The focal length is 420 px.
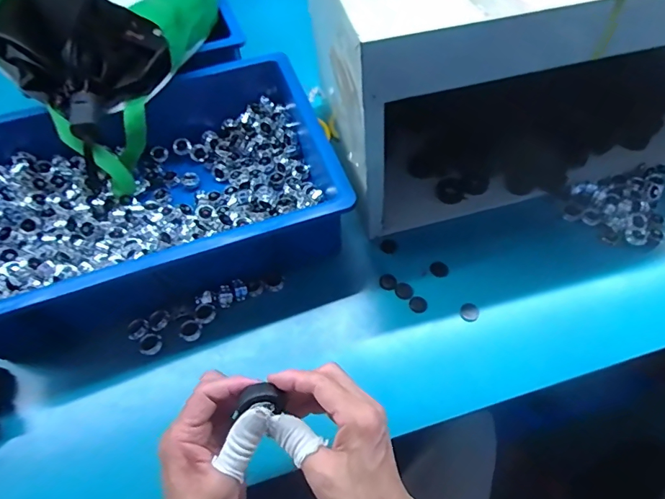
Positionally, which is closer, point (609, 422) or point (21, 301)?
point (21, 301)

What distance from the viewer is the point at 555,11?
1.135 ft

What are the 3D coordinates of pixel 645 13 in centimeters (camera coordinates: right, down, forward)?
(28.6, -21.6, 36.0)

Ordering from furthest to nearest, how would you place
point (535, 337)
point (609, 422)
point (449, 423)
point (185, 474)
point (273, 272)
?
point (609, 422)
point (449, 423)
point (273, 272)
point (535, 337)
point (185, 474)

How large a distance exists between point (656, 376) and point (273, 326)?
843 mm

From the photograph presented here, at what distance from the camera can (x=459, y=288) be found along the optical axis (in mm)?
508

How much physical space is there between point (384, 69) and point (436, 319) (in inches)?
11.22

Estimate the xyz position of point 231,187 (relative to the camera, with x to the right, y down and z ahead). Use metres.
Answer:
(-0.138, -0.086, 0.594)

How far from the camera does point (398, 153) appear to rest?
23.27 inches

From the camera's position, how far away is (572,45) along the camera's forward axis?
1.224ft

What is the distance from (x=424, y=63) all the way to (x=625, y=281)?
370mm

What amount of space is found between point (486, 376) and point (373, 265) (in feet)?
0.657

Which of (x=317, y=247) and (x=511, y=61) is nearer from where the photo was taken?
(x=511, y=61)

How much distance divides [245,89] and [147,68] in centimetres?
13.2

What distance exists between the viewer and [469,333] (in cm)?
47.6

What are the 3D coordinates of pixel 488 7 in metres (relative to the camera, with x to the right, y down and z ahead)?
(0.133, -0.205, 0.345)

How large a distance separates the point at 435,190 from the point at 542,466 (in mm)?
760

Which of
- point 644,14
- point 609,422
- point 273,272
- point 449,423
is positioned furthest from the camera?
point 609,422

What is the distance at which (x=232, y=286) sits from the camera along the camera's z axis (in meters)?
0.513

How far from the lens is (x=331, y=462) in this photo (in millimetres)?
307

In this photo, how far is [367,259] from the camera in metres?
0.563

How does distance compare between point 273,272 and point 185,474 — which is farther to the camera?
point 273,272

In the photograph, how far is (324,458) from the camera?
1.021 ft
